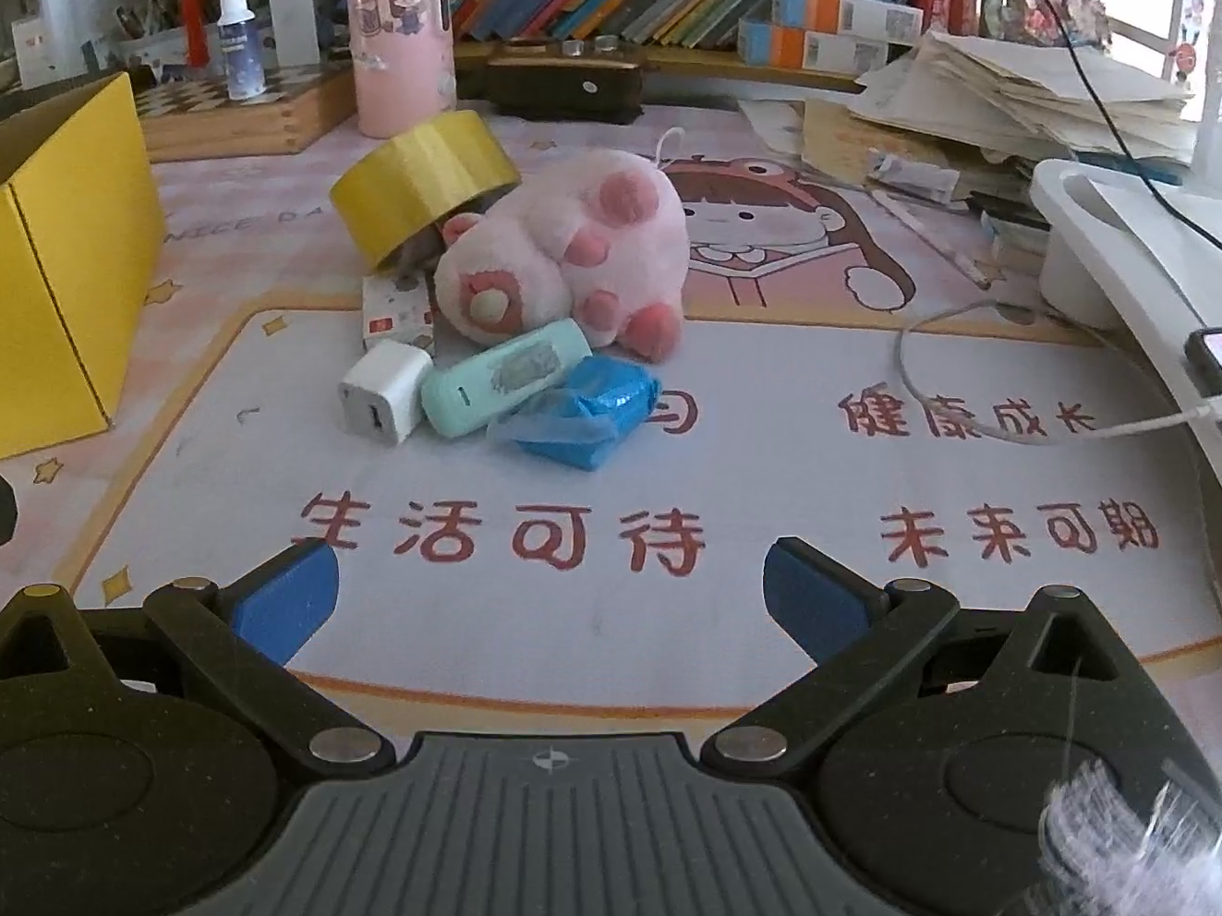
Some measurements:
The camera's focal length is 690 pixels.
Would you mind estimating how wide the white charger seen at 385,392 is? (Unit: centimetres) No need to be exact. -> 3 cm
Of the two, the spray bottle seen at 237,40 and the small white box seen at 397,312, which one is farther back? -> the spray bottle
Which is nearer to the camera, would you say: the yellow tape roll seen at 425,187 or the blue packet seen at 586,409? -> the blue packet
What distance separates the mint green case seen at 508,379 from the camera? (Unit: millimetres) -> 251 mm
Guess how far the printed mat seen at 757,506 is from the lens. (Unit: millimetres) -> 222 mm
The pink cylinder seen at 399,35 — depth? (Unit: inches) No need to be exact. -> 19 in
